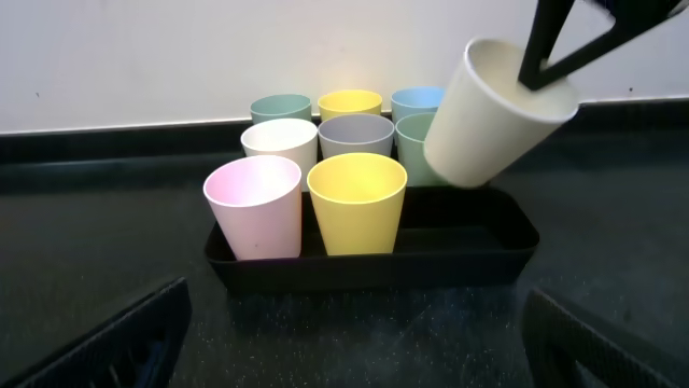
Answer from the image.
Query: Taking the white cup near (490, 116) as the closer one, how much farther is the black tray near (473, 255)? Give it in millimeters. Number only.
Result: 58
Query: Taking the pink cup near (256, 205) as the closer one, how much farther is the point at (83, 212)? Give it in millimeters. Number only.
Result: 167
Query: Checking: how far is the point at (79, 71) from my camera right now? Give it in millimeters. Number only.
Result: 485
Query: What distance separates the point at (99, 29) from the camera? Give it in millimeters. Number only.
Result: 457
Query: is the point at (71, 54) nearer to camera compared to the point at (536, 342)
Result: No.
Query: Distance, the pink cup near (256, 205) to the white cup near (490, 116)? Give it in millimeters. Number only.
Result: 163
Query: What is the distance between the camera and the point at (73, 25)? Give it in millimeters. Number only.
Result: 455
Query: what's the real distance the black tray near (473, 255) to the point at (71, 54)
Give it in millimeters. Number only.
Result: 564
